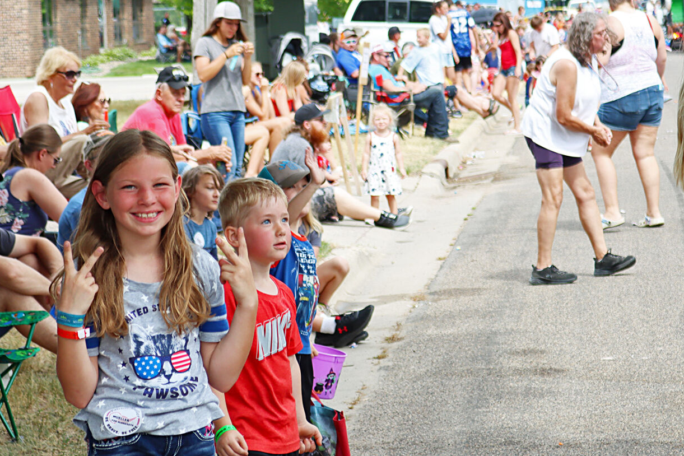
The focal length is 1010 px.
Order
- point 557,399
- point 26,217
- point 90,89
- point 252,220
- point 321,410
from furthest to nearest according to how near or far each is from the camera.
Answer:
1. point 90,89
2. point 26,217
3. point 557,399
4. point 321,410
5. point 252,220

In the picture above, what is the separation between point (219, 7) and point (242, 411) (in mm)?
7503

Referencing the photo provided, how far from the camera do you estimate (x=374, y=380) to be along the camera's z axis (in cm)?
601

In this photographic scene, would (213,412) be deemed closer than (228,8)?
Yes

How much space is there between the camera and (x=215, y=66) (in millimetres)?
10045

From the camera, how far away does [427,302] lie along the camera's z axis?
7.76 m

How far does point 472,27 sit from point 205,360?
20008 millimetres

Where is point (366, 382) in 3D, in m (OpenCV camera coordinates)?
(0.14, 0.92, 5.99)

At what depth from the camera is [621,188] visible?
38.8 ft

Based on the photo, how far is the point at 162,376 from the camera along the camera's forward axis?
110 inches

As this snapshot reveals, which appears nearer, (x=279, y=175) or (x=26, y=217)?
(x=279, y=175)

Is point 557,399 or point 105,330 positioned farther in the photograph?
point 557,399

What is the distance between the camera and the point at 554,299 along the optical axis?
739cm

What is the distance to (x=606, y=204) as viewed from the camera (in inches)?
371

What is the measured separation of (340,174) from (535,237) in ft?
12.5

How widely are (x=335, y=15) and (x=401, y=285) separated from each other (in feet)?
93.0

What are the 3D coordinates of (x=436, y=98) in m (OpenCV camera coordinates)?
(1.62, -2.22, 17.41)

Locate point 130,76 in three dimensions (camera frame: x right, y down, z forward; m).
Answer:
(-7.29, -5.23, 35.52)

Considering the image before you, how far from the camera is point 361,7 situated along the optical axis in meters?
25.4

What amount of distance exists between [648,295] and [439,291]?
166 centimetres

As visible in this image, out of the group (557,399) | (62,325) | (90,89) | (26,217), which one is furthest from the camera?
(90,89)

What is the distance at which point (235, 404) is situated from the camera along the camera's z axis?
127 inches

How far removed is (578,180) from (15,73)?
3185 cm
